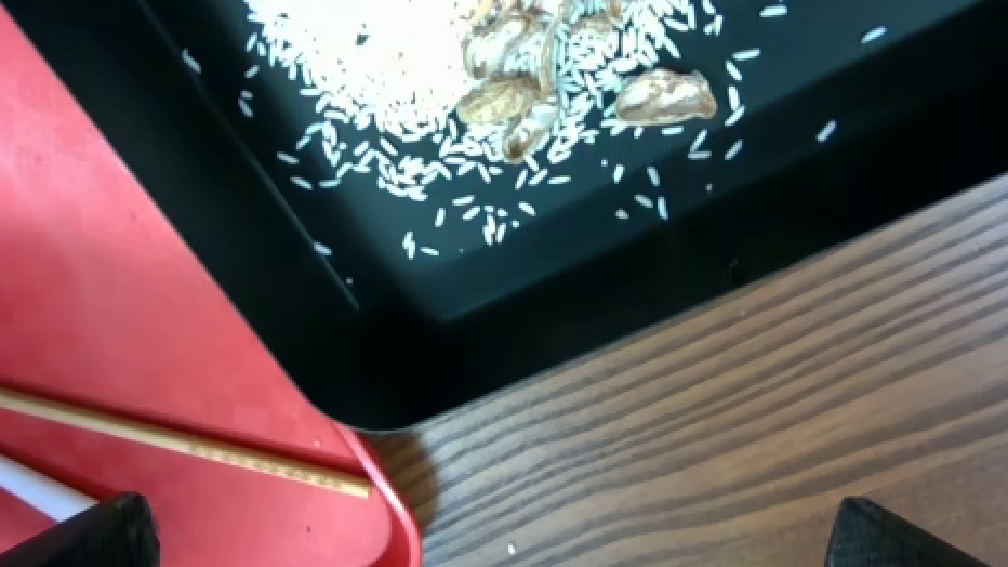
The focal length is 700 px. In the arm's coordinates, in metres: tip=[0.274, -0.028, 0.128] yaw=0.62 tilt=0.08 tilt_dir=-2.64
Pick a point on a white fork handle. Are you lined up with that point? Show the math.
White fork handle: pixel (44, 492)
Spot straight below the gripper: (529, 208)
Gap right in the picture: about -0.199 m
Gap up in the picture: about -0.131 m
Picture right, in the arm's axes = (cos(yaw), sin(yaw)) = (cos(0.62), sin(0.62)) = (0.814, 0.581)
Picture up, in the arm's axes = (-sin(yaw), cos(yaw)) = (-0.581, 0.814)
Move = gap right * picture right + gap up * picture up = -0.199 * (0.814, 0.581) + (-0.131) * (-0.581, 0.814) = (-0.086, -0.222) m
New position = tip + move = (0.274, -0.028) + (-0.086, -0.222) = (0.188, -0.250) m
Distance to move = sqrt((-0.086)^2 + (-0.222)^2) = 0.238 m
Lined up (within 0.02 m)? 0.238 >= 0.02, so no
